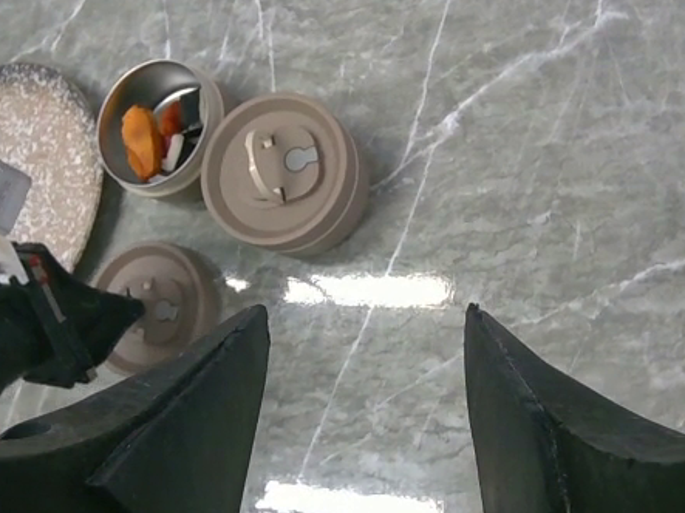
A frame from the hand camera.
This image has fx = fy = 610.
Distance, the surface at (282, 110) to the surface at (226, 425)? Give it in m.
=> roughly 0.369 meters
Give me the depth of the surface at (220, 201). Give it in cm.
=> 45.9 centimeters.
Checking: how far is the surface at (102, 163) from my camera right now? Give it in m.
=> 0.511 meters or so.
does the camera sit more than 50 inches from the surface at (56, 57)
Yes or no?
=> no
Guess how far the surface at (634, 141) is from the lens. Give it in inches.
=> About 16.3 inches.
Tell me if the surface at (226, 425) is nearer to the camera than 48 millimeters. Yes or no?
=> no
